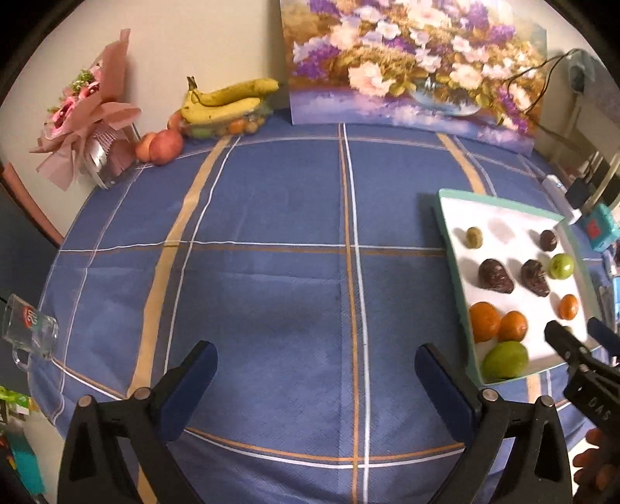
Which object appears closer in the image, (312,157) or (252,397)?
(252,397)

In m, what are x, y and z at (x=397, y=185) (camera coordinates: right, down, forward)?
(0.115, -0.119, 0.295)

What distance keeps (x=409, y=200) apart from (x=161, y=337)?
1.111ft

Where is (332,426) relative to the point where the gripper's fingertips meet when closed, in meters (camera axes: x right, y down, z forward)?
(0.016, 0.094, 0.038)

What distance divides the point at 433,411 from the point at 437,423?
13mm

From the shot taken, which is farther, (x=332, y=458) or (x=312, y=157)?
(x=312, y=157)

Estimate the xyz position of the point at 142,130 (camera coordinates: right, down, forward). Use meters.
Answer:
(-0.441, -0.366, 0.411)

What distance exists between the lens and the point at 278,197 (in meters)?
0.295

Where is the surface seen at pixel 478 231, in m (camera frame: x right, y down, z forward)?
(0.192, -0.048, 0.226)

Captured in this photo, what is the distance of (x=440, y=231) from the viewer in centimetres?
25.1

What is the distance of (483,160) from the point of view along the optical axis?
330mm

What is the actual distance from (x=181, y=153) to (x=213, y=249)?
0.296 meters

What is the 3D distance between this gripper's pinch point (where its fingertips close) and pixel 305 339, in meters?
0.082

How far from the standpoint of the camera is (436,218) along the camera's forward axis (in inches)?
10.47

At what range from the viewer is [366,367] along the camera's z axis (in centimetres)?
19.2

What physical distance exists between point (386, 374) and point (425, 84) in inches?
18.90

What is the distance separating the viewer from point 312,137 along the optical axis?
1.205 feet

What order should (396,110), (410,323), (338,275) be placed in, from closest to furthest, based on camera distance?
(410,323), (338,275), (396,110)

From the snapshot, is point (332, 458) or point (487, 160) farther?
point (487, 160)

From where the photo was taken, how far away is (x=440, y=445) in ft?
0.482

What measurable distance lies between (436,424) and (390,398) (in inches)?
2.11

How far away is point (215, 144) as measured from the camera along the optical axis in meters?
0.390

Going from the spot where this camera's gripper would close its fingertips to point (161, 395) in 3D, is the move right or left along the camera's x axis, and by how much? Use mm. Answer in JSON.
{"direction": "left", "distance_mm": 53}

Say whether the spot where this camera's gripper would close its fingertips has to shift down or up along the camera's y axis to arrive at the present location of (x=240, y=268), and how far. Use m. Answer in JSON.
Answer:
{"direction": "up", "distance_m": 0.039}

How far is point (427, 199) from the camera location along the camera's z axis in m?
0.281

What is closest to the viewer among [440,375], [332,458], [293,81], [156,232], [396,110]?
[440,375]

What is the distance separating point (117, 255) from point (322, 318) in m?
0.323
